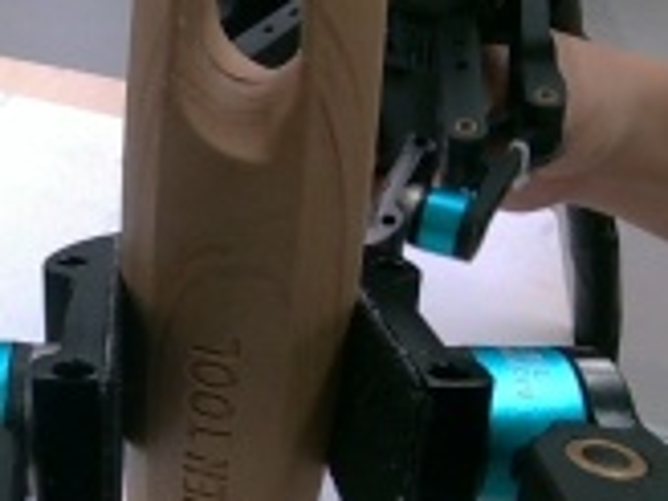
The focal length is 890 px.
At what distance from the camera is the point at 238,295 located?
9.0cm

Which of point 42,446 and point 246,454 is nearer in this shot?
point 42,446

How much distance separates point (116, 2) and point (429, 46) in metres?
2.642

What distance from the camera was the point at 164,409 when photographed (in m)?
0.098

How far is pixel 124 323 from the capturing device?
9.6 centimetres

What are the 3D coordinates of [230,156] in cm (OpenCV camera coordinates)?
(-1.0, -0.9, 8.5)

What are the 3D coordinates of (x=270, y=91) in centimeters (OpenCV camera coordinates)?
(-0.6, -1.6, 8.7)

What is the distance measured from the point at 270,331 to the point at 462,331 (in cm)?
38.3

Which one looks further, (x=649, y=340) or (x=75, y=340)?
(x=649, y=340)

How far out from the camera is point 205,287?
90 mm

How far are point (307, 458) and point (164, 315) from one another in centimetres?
2.6

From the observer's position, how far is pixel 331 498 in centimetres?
35.3

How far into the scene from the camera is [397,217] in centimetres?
24.8

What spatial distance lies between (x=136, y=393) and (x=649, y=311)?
179.1 centimetres

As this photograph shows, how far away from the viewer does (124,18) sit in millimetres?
2576

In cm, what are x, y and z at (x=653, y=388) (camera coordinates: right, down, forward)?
(51.0, 22.9, 159.6)

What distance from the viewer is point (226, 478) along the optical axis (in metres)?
0.102

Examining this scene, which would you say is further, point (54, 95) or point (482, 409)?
point (54, 95)

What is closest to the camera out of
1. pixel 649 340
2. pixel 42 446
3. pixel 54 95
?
pixel 42 446

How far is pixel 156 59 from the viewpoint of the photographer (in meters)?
0.084

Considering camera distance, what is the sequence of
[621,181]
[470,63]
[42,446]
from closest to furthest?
[42,446]
[470,63]
[621,181]

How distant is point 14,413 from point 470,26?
8.30 inches
